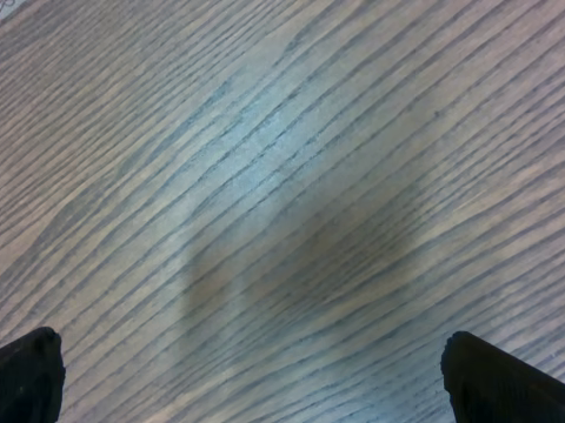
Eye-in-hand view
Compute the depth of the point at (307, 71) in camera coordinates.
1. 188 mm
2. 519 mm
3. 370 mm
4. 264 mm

1

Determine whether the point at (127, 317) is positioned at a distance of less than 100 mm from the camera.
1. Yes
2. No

2

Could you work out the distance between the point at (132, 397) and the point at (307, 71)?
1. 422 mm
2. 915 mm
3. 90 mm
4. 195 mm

4

